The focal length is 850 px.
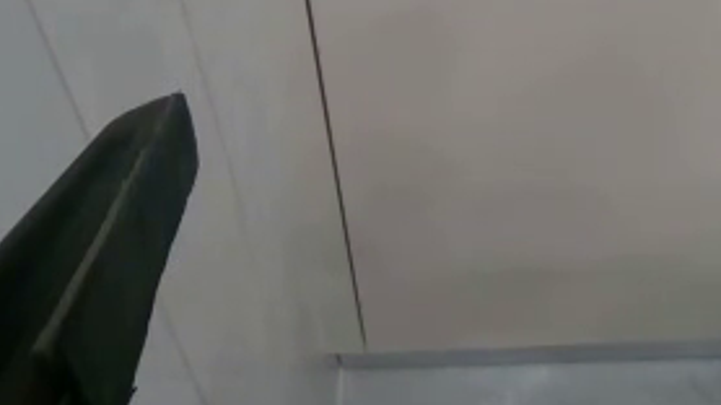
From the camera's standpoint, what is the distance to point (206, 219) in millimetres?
388

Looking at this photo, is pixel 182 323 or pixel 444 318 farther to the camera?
pixel 444 318

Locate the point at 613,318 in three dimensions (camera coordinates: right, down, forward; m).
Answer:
(0.209, 0.095, 0.686)

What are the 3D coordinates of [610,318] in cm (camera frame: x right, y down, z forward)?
(20.7, 9.5, 68.6)

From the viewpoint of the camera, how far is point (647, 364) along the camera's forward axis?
76.6 cm

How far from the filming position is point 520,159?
552 mm

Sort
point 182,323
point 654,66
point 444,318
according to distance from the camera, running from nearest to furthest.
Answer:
point 182,323 < point 654,66 < point 444,318

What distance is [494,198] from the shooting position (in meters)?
0.58

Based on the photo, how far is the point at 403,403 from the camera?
0.76 meters

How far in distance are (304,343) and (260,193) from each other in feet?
0.53

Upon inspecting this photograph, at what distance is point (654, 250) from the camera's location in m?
0.62

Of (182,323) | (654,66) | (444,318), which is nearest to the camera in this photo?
(182,323)

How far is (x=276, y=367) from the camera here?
1.736ft

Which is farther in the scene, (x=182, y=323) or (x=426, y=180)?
(x=426, y=180)

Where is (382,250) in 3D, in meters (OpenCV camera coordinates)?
(0.018, 0.035, 0.630)

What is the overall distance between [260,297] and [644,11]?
0.27 m

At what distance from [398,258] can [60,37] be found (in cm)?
42.6

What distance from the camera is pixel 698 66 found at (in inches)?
19.11

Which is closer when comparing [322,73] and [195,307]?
[195,307]

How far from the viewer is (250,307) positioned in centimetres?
46.7

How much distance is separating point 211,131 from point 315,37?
0.401 feet

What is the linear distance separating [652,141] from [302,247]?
0.26 metres

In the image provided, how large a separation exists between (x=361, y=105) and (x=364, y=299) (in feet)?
0.68
